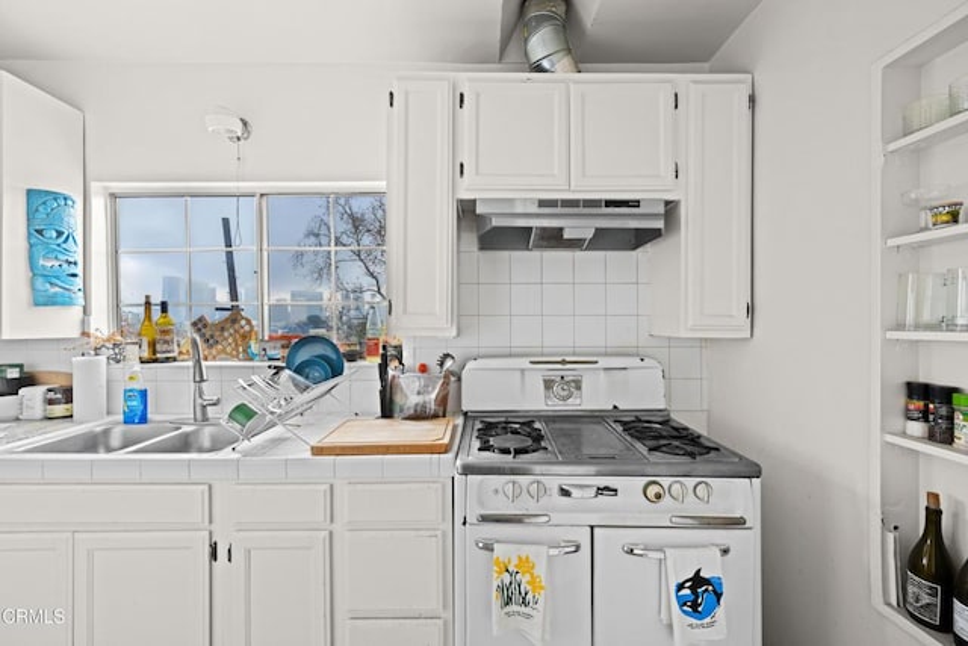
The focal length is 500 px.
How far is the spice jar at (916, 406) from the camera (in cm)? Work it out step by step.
Endpoints: (916, 381), (916, 438)
Real size: about 13.8 cm
Size in the image = 438 - 381 = 57 px
Depth = focal length * real size / size in the image = 500 * 13.8 / 57 = 121.1 cm
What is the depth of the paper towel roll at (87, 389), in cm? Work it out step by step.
Endpoints: (89, 355), (89, 421)
Real size: about 29.0 cm
Size in the image = 421 - 355 = 66 px
Depth = focal length * real size / size in the image = 500 * 29.0 / 66 = 219.7 cm
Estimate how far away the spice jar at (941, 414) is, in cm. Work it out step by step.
Endpoints: (945, 385), (937, 443)
Real size: about 13.5 cm
Size in the image = sqrt((945 - 937)^2 + (443 - 385)^2) = 59 px
Depth = focal length * real size / size in the image = 500 * 13.5 / 59 = 114.4 cm
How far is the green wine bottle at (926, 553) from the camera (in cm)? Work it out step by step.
Endpoints: (934, 492), (926, 627)
Real size: about 31.3 cm
Size in the image = sqrt((934 - 926)^2 + (627 - 492)^2) = 135 px
Depth = focal length * real size / size in the image = 500 * 31.3 / 135 = 115.9 cm
